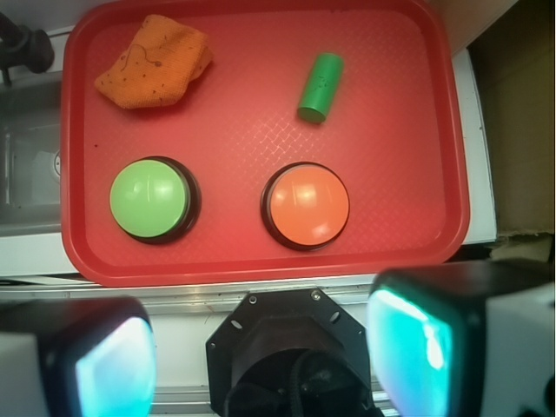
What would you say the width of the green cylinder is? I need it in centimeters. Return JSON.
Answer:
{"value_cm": 3.0}
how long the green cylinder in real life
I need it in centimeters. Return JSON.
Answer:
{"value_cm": 7.1}
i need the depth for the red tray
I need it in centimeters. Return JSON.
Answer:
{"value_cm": 29.4}
